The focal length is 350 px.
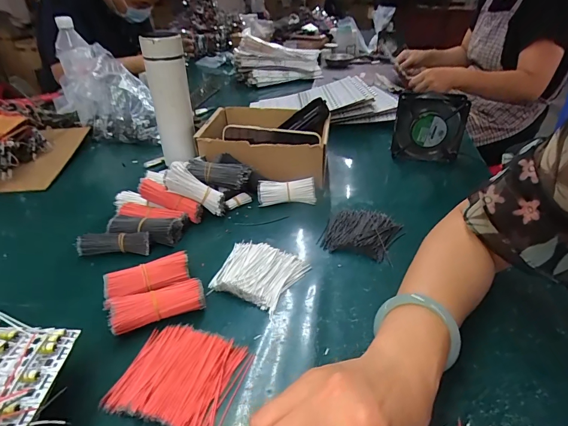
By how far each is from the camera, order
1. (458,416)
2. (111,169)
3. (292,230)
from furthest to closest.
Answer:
(111,169), (292,230), (458,416)

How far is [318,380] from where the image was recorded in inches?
8.82

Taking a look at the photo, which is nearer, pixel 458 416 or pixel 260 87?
pixel 458 416

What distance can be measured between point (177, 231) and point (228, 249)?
80 mm

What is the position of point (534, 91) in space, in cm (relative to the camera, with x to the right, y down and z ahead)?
(71.1, -34.6, 99.7)

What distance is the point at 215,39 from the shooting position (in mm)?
1727

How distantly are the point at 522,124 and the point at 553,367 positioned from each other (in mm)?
1030

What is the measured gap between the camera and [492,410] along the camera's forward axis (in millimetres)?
285

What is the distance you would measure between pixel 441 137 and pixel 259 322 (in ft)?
1.628

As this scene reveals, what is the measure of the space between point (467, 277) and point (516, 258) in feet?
0.171

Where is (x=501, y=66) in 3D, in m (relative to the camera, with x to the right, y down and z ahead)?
(0.648, -0.438, 1.046)

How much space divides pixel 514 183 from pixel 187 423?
0.344 meters

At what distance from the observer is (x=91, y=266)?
444 millimetres

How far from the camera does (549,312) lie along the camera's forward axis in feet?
1.186

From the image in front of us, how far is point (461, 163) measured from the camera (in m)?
0.666

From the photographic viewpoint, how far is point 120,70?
850 mm

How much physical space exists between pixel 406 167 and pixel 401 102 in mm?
123

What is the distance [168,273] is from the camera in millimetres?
394

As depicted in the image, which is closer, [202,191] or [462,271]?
[462,271]

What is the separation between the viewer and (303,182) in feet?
1.812

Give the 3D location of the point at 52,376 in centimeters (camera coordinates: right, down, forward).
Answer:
(-16.0, 11.3, 24.4)

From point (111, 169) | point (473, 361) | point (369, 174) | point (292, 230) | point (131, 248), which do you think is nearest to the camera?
point (473, 361)

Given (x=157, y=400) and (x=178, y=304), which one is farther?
(x=178, y=304)
